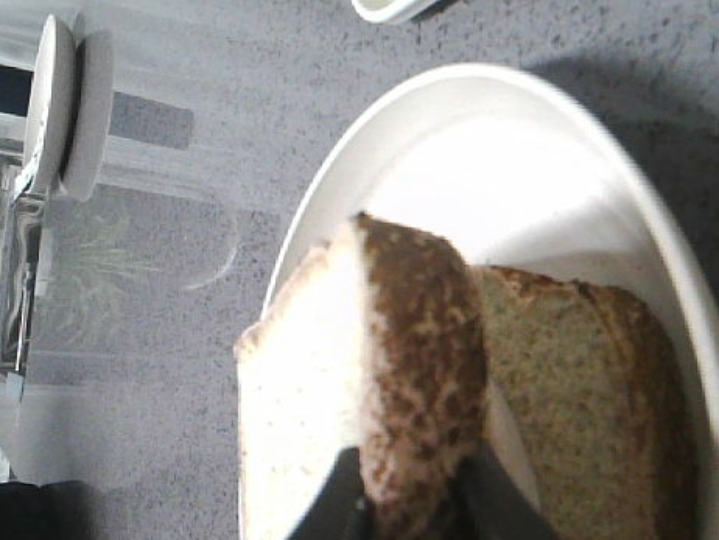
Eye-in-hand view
> Work out how much farther the spot at pixel 489,145 lies from the camera than the spot at pixel 557,470 does.
(1) 87 mm
(2) 49 mm
(3) 155 mm
2
> Range to the spot at pixel 612,366?
(1) 282 mm
(2) 135 mm
(3) 591 mm
(4) 64 mm
2
> Let me know the depth of the spot at pixel 336,111.
(1) 294 mm
(2) 425 mm
1
> closer one? the spot at pixel 27,61 / the spot at pixel 428,24
(1) the spot at pixel 428,24
(2) the spot at pixel 27,61
1
